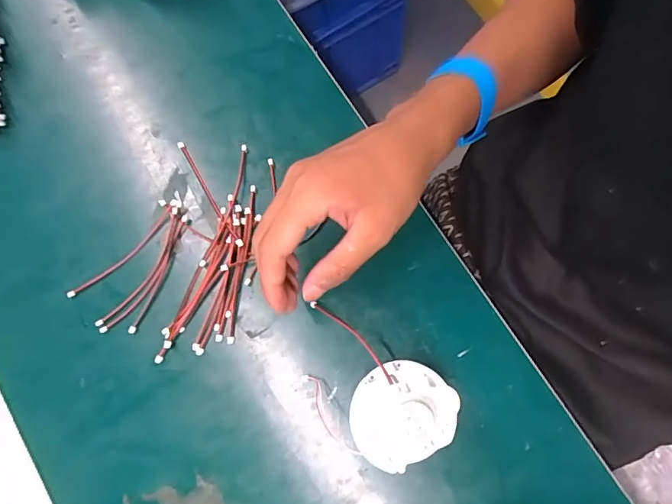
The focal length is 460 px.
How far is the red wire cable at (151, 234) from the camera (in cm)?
36.7
